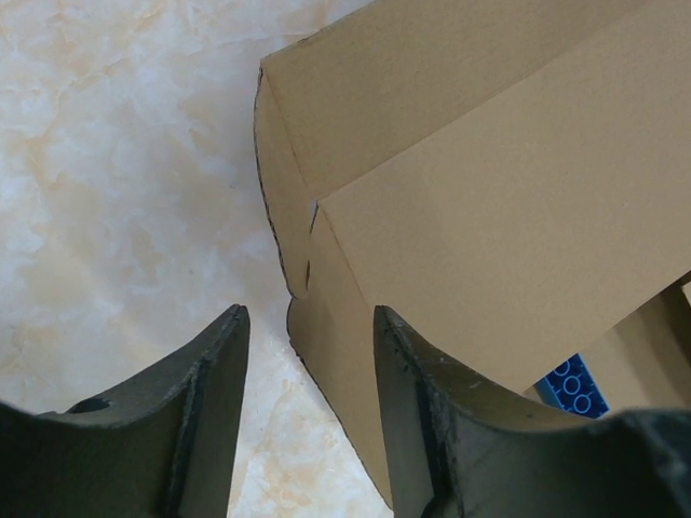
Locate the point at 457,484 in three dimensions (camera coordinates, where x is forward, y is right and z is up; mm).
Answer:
(68, 16, -32)

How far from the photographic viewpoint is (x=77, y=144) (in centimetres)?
28.5

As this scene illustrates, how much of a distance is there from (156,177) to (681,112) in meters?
0.30

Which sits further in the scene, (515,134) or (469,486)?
(515,134)

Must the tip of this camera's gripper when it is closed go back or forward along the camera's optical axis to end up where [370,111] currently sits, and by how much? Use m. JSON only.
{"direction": "forward", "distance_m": 0.021}

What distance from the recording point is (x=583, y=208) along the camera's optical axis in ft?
0.81

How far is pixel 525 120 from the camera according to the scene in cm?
20.8

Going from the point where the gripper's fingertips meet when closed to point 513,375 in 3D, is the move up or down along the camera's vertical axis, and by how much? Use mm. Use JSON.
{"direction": "down", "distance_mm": 47}

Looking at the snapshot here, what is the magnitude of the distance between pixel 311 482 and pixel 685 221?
28.7cm

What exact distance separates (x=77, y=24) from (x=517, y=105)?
10.72 inches

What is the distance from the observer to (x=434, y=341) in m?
0.24

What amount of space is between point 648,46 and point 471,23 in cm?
10.7

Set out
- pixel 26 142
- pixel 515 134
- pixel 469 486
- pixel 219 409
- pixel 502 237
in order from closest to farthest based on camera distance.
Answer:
1. pixel 469 486
2. pixel 219 409
3. pixel 515 134
4. pixel 502 237
5. pixel 26 142

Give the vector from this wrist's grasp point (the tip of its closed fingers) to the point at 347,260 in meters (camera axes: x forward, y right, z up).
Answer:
(0.047, 0.012, 0.019)

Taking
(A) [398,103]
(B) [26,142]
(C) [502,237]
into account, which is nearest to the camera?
(A) [398,103]

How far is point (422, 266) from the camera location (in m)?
0.22

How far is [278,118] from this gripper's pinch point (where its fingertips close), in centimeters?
6.6

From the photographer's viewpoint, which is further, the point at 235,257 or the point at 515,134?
the point at 235,257

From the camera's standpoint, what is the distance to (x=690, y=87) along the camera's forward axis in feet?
0.81

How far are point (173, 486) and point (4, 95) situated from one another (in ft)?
1.01

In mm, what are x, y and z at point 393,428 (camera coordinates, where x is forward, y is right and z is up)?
(116, 12, -42)

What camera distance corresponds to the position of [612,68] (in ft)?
0.72

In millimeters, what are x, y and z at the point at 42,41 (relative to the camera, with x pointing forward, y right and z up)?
(280, -193, 139)

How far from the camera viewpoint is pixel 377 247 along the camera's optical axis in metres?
0.20

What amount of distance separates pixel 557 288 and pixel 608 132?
0.08m

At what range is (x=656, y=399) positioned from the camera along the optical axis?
1.250ft

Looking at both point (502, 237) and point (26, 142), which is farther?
point (26, 142)
